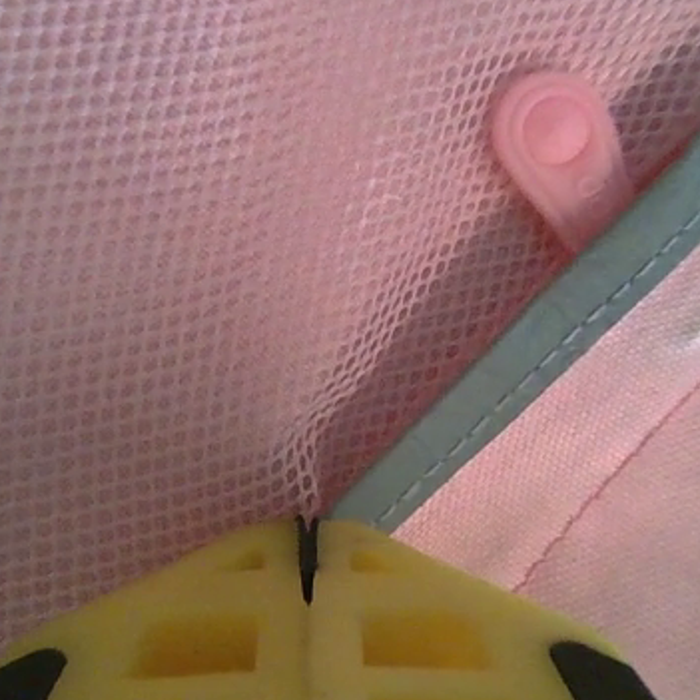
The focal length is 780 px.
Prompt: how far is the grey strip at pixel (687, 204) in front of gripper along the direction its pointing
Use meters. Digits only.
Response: 0.03

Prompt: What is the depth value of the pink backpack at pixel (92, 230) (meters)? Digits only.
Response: 0.09

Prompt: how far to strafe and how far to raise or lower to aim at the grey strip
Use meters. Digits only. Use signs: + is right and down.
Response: [0.05, -0.03]

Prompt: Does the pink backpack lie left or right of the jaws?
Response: left

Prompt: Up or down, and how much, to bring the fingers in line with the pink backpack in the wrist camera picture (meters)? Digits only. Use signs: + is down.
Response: -0.04

